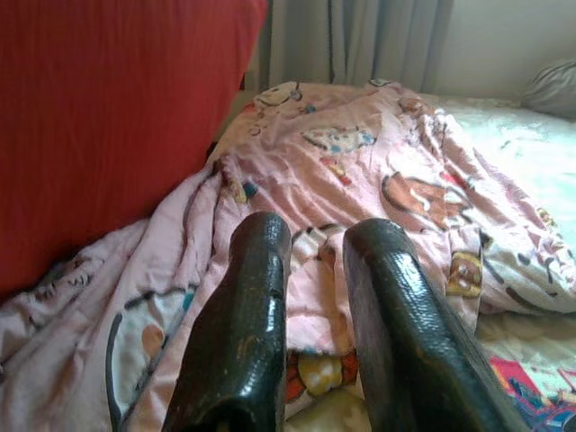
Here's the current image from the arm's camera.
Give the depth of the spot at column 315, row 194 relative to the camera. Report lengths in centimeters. 72.7 cm.
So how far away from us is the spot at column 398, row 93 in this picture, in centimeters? 123.3 cm.
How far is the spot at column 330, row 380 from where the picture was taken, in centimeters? 39.6 cm.
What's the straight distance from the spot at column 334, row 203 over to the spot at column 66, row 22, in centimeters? 50.7 cm.
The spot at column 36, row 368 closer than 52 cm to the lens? Yes.
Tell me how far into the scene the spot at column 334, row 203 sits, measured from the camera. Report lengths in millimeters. 700 mm.
